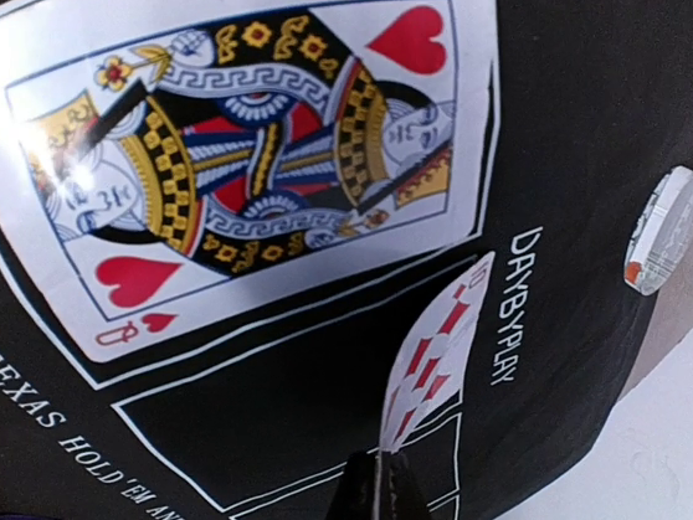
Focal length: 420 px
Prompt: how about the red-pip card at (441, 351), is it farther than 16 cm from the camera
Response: No

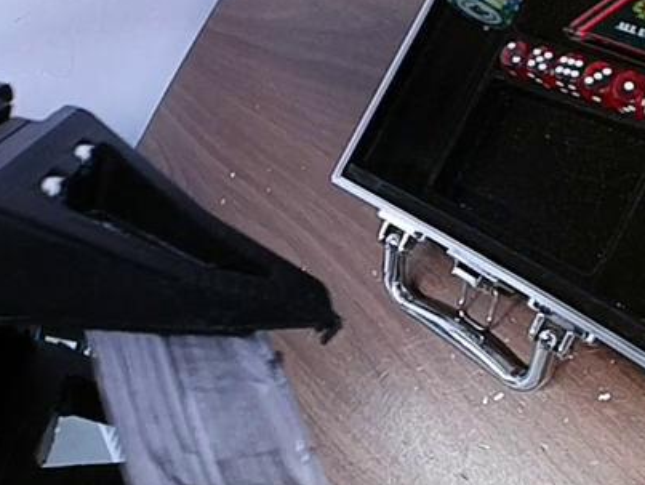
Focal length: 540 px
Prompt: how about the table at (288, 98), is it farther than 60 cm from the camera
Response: No

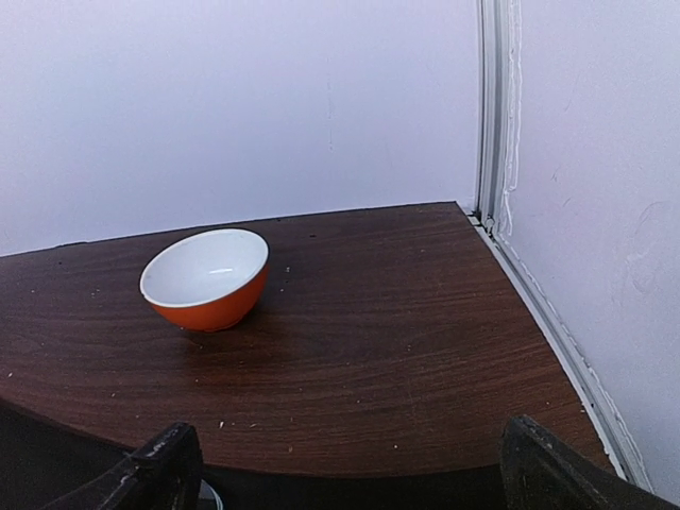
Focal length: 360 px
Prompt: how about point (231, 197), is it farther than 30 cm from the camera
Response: Yes

